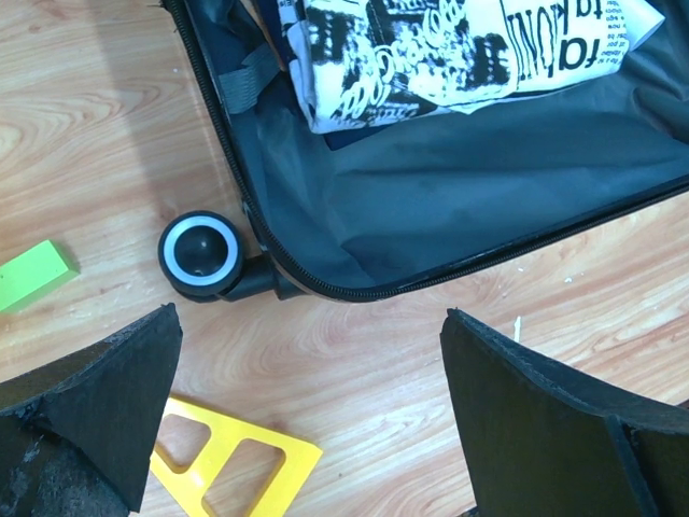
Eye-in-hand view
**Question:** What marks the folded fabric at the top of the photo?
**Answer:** It has dark printed lettering and graphics on a white background.

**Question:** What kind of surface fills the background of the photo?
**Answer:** It is a light brown surface with a wood-grain look.

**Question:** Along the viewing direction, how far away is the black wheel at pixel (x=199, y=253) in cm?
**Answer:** Roughly 29.0 cm.

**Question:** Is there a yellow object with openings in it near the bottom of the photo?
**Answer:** Yes, there is.

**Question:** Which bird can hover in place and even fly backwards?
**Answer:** The hummingbird can hover and fly backwards.

